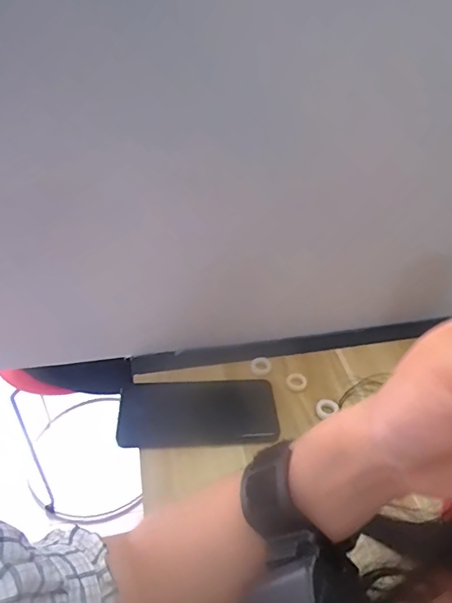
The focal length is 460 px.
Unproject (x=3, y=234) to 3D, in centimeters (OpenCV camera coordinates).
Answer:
(-18.1, -5.5, 37.7)

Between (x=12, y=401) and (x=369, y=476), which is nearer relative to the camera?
(x=369, y=476)

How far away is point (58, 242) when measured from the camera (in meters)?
0.40

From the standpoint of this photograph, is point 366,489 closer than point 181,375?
Yes

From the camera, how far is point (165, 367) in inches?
21.25

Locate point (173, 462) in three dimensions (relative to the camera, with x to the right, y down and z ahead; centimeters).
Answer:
(-5.1, 15.6, 45.0)

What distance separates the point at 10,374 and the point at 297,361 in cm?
59.2

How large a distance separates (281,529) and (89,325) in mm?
366

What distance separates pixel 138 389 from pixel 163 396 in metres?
0.03

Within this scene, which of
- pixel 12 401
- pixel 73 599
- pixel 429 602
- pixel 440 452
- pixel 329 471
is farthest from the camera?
pixel 12 401

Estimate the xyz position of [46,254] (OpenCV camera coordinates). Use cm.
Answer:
(-16.2, -4.3, 41.7)

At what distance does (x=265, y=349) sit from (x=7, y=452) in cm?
68.9

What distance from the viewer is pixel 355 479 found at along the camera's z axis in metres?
0.21

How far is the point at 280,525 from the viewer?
238mm

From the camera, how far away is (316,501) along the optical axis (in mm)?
228

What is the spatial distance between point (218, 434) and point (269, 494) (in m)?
0.23

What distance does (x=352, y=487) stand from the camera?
0.709 feet

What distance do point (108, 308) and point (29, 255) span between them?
4.96 inches

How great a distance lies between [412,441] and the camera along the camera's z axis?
17.1cm

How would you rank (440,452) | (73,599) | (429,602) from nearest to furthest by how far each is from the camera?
(440,452)
(73,599)
(429,602)

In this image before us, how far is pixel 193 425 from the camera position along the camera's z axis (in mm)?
468

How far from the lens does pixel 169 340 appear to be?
596 millimetres

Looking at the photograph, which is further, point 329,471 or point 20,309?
point 20,309
